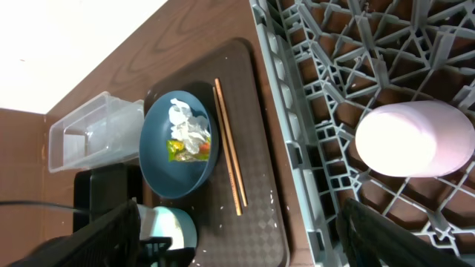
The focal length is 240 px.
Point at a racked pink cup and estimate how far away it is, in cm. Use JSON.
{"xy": [414, 137], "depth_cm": 17.1}
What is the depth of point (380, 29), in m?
0.303
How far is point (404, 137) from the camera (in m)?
0.175
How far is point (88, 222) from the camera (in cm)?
68.0
